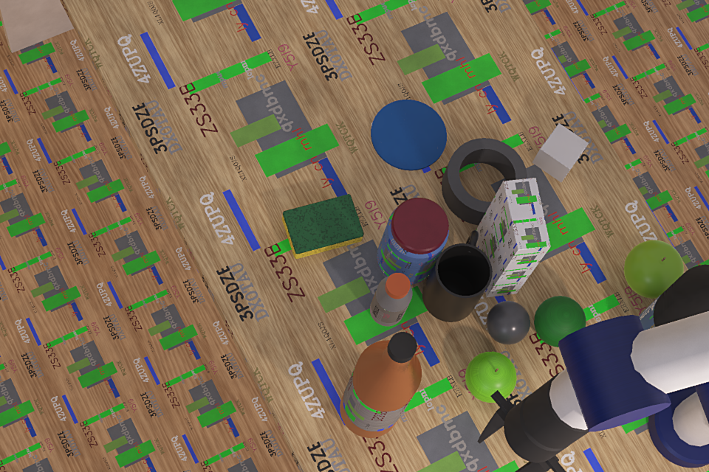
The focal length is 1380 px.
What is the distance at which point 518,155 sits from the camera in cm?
183.6

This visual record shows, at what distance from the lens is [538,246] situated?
64.61 inches

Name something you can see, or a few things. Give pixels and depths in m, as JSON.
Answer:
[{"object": "jar", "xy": [413, 239], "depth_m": 1.689}, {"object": "box", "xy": [513, 235], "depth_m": 1.647}]

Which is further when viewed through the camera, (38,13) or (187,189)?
(38,13)

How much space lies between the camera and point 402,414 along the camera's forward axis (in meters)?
1.747

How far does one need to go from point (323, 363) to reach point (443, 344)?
158 millimetres

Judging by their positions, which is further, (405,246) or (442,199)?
(442,199)

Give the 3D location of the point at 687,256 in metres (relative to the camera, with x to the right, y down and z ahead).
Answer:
(0.693, 0.042, 2.859)

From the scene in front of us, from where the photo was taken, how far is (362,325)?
1781mm

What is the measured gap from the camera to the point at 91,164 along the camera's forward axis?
2785 mm

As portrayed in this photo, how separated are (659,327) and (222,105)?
2.620 ft

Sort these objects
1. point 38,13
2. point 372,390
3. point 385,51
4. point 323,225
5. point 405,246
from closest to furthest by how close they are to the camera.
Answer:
point 372,390
point 405,246
point 323,225
point 385,51
point 38,13

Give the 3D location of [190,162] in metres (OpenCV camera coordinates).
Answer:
(-0.219, -0.098, 1.833)

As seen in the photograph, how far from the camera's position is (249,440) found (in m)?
2.628

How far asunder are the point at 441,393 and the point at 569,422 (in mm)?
442

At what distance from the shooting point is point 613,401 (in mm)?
1251

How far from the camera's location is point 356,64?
6.266ft

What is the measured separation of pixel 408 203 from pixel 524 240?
156 millimetres
